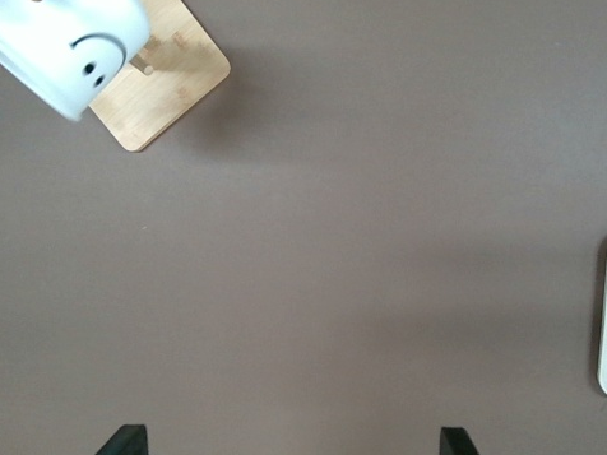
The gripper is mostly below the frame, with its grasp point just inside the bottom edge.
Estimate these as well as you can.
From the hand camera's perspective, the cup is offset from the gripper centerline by 18.7 cm up.
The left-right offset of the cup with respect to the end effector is 15.1 cm to the left.
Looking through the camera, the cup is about 30.2 cm away.
